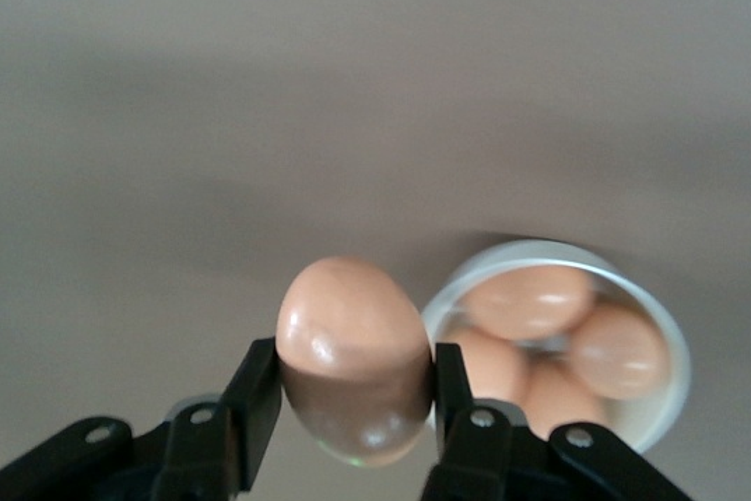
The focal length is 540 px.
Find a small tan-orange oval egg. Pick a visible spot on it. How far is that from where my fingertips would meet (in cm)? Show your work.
Where the fingertips would meet: at (359, 371), depth ≈ 16.4 cm
Small tan-orange oval egg: at (526, 304), depth ≈ 24.3 cm
Ahead = object depth - fingertip depth = 24.3 - 16.4 = 7.9 cm
Right of the fingertips ≈ 7.0 cm
Down from the fingertips ≈ -0.1 cm
Straight-line distance = √(ahead² + right² + down²) = √(7.9² + 7.0² + (-0.1)²) = 10.6 cm
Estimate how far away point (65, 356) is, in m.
0.354
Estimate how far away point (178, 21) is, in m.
0.267
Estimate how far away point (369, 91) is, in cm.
26.3
